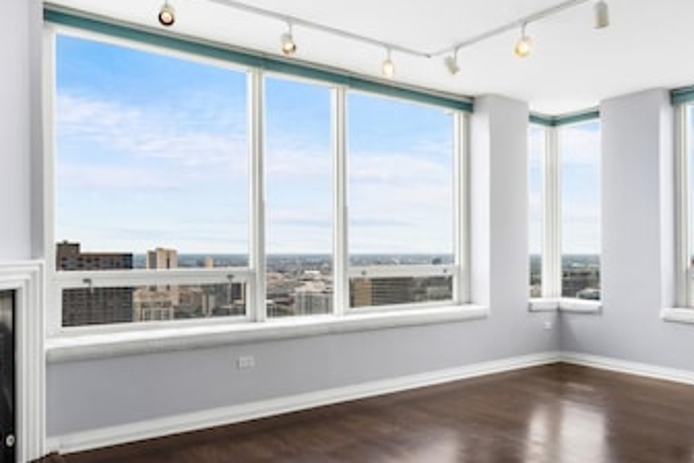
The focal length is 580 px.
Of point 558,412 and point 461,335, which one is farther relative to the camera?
point 461,335

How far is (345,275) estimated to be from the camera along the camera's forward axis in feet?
16.9

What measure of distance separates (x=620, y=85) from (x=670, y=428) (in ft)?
10.4

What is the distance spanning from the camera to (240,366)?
4397 millimetres

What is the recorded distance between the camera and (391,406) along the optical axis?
4617 mm

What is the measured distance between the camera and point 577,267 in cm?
617

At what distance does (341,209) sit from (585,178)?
288 cm

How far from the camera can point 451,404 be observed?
4589mm

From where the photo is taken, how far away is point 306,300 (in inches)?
198

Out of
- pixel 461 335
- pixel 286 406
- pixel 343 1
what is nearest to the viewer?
pixel 343 1

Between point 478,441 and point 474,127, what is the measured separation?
332 centimetres

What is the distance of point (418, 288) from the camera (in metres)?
5.60

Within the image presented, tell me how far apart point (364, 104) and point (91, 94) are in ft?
7.06

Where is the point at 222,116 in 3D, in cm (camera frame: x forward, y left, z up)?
(468, 90, 86)

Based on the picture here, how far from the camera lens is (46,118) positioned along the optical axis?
407cm

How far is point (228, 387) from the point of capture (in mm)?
4343

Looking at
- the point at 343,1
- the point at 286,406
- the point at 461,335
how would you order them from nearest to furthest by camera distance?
the point at 343,1 → the point at 286,406 → the point at 461,335

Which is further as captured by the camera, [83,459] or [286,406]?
[286,406]

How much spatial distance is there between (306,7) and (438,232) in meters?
2.70

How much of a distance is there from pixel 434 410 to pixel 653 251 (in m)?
2.65

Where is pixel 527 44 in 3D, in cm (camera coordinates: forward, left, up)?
(362, -117, 119)

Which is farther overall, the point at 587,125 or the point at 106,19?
the point at 587,125

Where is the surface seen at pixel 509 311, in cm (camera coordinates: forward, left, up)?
(578, -169, -83)
